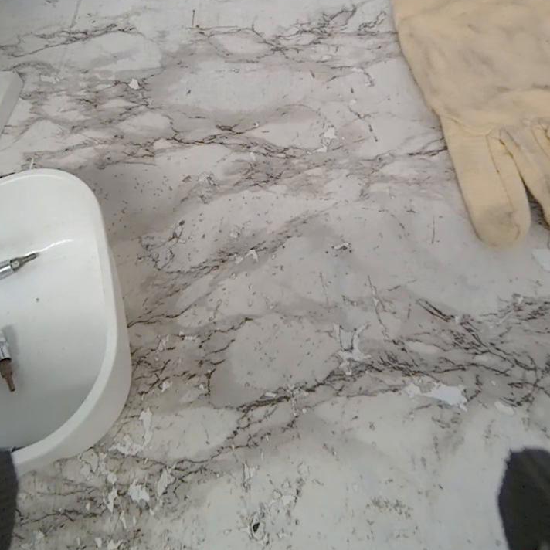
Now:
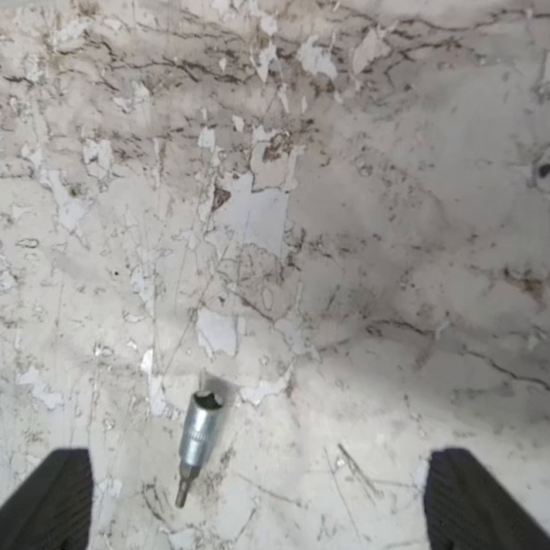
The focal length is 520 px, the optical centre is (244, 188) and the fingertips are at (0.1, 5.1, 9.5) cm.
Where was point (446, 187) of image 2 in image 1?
out of view
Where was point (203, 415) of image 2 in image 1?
out of view
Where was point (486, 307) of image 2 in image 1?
out of view
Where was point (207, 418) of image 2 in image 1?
out of view
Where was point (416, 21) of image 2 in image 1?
[184, 460]
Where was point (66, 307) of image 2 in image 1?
out of view
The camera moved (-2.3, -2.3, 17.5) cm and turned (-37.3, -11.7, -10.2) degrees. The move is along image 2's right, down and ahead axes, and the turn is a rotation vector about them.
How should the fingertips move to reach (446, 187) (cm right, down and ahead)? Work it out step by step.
In image 1: out of view, so can't triangulate
Estimated depth ≈ 14.2 cm
Right of the camera = (x − centre x) × depth / focal length = (446 − 244) × 14.2 / 520 = 5.5 cm
Down from the camera = (y − centre y) × depth / focal length = (187 − 188) × 14.2 / 520 = 0.0 cm
From the fingertips = (right, down, depth) − fingertips = (5.5, 0.0, 14.2) − (0.1, 5.1, 9.5) = (5.4, -5.1, 4.7) cm
Between the fingers? no
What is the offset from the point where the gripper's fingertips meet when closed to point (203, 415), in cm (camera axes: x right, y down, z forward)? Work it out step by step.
In image 1: out of view, so can't triangulate
Estimated depth ≈ 15.3 cm
Right of the camera ≈ -1.2 cm
Down from the camera ≈ 6.2 cm
From the fingertips = (right, down, depth) − fingertips = (-1.2, 6.2, 15.3) − (0.1, 5.1, 9.5) = (-1.3, 1.1, 5.8) cm
Between the fingers? no
